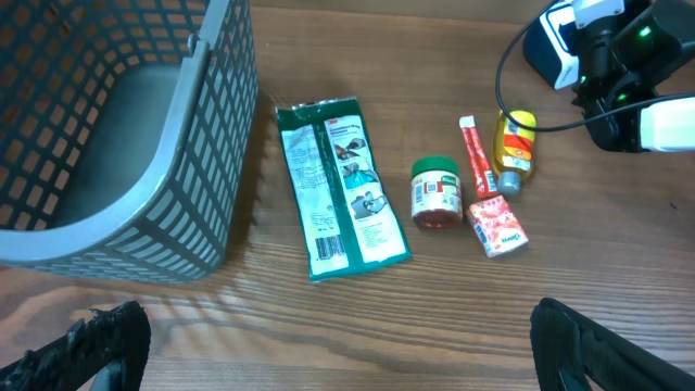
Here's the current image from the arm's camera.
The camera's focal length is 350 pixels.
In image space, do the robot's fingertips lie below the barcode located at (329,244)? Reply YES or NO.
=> YES.
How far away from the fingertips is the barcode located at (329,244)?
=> My estimate: 0.381 m.
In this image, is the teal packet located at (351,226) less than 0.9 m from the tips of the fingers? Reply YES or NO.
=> YES
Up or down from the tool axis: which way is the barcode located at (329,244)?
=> In gripper coordinates, pointing straight at the barcode located at (329,244) requires the gripper to move down.
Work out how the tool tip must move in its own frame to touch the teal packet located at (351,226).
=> Shift 0.004 m right, 0.180 m down and 0.349 m forward.
